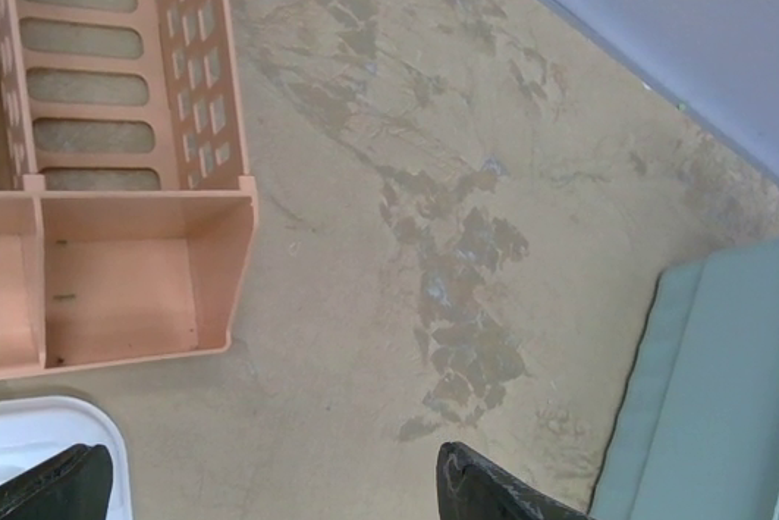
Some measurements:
How far left or right should I steer the arm to line up with the teal bin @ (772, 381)? Use a full sentence.
Measured left/right from the fingertips, the teal bin sits 295 mm right.
Tell me the along-axis distance from the gripper's tips to the teal bin. Use a full sentence.
Measured along the approach axis, the fingertips are short of the teal bin by 163 mm.
